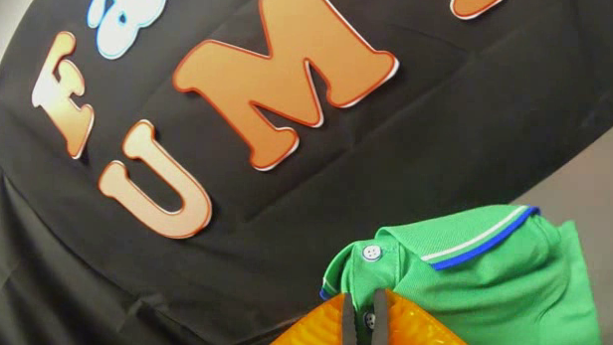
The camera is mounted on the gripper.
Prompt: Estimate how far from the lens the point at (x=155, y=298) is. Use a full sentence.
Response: Measured from the camera, the point at (x=155, y=298) is 91.0 centimetres away.

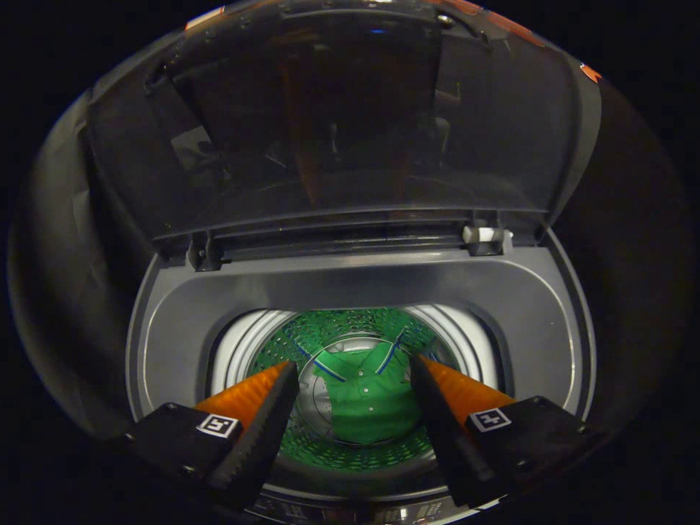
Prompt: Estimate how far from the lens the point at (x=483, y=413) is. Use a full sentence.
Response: Measured from the camera, the point at (x=483, y=413) is 6.4 centimetres away.

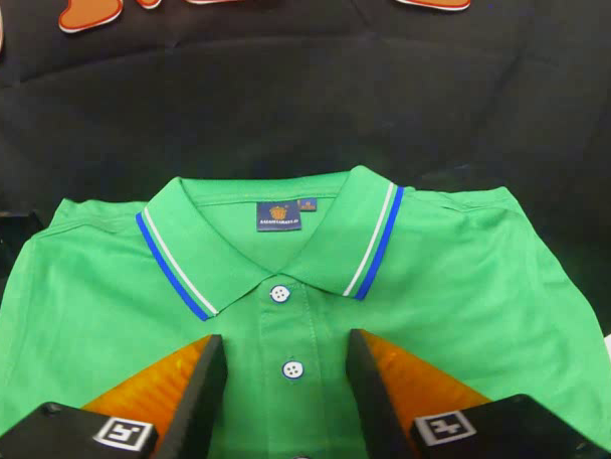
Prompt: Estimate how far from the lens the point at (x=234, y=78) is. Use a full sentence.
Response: Measured from the camera, the point at (x=234, y=78) is 48.8 centimetres away.

